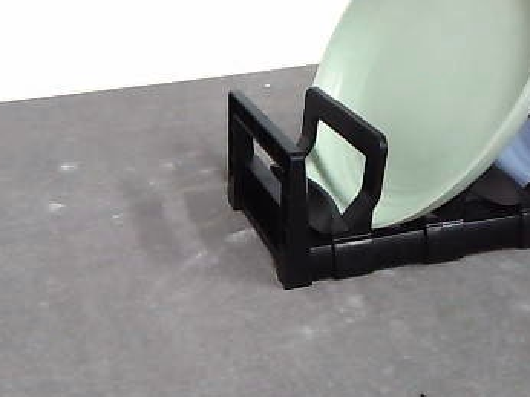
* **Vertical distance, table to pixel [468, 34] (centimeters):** 11.3
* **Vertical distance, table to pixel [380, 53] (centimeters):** 8.8
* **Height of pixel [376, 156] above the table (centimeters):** 6.4
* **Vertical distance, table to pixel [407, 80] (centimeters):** 8.2
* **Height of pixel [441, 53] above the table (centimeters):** 10.0
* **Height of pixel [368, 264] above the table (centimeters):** 0.0
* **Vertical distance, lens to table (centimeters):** 20.9
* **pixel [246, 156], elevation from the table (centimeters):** 3.6
